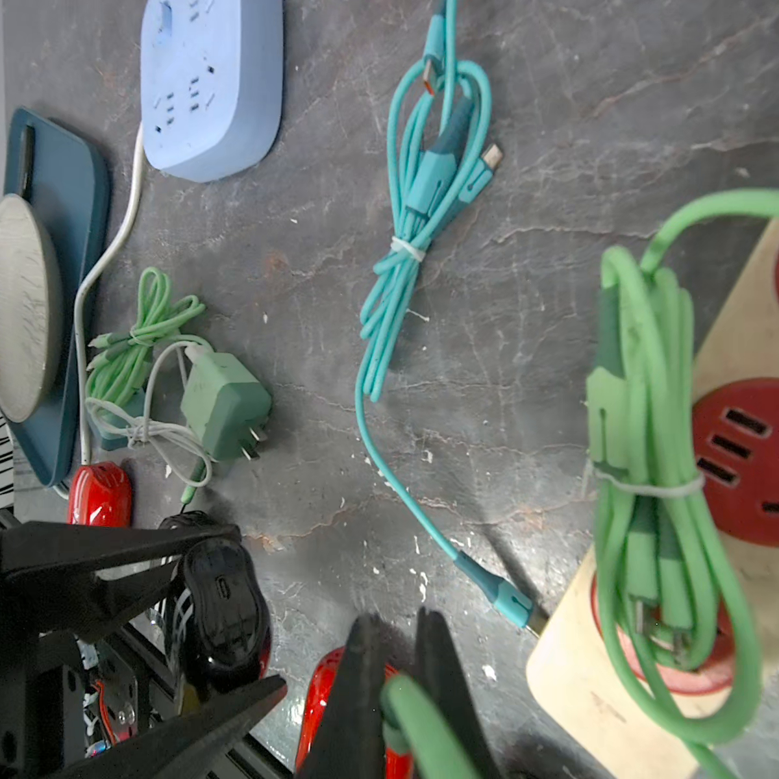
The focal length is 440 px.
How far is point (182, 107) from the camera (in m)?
0.23
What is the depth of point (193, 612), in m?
0.15
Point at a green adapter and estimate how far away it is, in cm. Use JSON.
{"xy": [227, 401], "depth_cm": 23.1}
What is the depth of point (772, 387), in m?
0.10
